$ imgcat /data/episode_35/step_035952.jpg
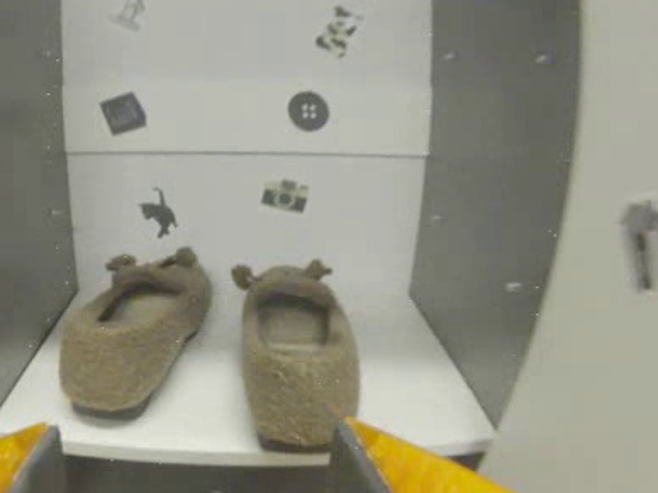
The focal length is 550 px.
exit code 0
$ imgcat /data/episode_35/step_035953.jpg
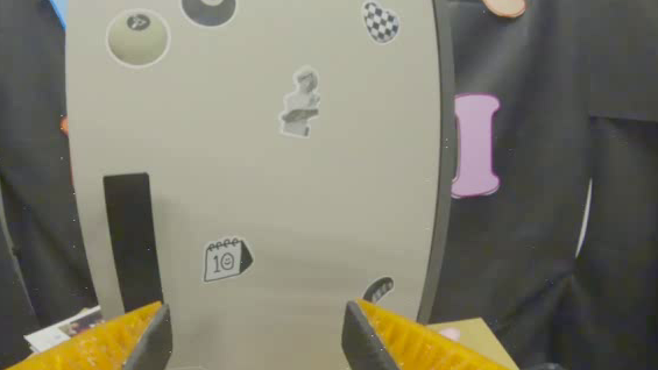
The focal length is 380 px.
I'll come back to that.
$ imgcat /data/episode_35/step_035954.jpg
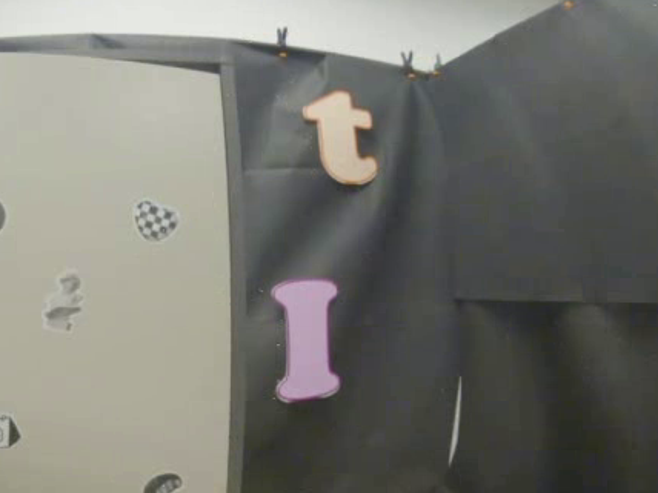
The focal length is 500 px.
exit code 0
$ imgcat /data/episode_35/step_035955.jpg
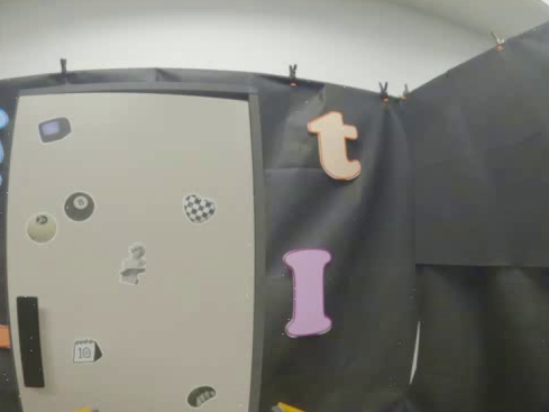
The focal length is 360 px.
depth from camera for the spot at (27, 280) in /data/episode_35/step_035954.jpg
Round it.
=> 0.38 m
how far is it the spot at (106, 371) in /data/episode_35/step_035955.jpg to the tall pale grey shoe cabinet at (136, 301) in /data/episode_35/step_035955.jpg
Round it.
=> 0.13 m
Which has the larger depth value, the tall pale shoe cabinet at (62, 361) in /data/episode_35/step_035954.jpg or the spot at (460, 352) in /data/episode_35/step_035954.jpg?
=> the spot at (460, 352) in /data/episode_35/step_035954.jpg
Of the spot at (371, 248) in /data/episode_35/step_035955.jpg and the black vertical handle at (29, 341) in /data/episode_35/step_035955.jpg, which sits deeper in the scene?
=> the spot at (371, 248) in /data/episode_35/step_035955.jpg
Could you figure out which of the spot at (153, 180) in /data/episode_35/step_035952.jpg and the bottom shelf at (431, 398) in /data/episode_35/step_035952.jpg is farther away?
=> the spot at (153, 180) in /data/episode_35/step_035952.jpg
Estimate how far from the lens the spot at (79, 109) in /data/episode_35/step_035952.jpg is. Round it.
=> 0.45 m
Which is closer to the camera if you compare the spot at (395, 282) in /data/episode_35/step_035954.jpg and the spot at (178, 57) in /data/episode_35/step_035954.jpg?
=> the spot at (178, 57) in /data/episode_35/step_035954.jpg
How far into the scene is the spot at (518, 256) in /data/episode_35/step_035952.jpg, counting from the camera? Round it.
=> 0.34 m
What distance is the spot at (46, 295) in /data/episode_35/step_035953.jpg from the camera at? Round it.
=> 0.86 m
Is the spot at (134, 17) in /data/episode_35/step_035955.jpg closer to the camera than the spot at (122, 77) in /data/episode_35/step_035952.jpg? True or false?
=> false
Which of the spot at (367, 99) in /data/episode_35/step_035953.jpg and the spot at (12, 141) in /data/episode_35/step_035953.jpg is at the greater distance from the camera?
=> the spot at (12, 141) in /data/episode_35/step_035953.jpg
